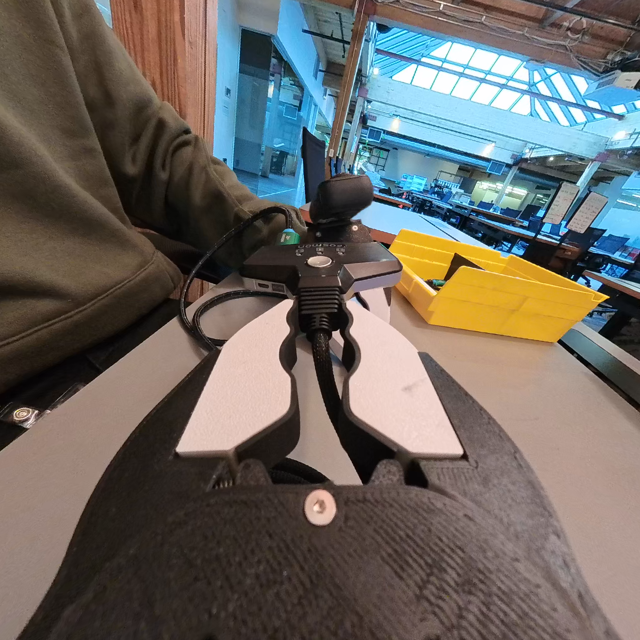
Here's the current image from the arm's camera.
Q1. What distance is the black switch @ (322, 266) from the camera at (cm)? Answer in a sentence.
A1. The camera is separated from the black switch @ (322, 266) by 15.7 cm.

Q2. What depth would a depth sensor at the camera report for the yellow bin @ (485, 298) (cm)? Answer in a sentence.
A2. Relative to the camera, the yellow bin @ (485, 298) sits at a depth of 39.9 cm.

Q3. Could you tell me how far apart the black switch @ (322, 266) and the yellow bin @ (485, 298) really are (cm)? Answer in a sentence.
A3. The segment joining the black switch @ (322, 266) and the yellow bin @ (485, 298) has a length of 34.4 cm.

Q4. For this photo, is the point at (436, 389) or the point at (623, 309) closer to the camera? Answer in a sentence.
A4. Between the point at (436, 389) and the point at (623, 309), the one that comes first in depth is the point at (436, 389).

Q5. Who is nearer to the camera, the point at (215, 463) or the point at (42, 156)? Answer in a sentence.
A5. For the point at (215, 463) versus the point at (42, 156), closer to the camera is the point at (215, 463).

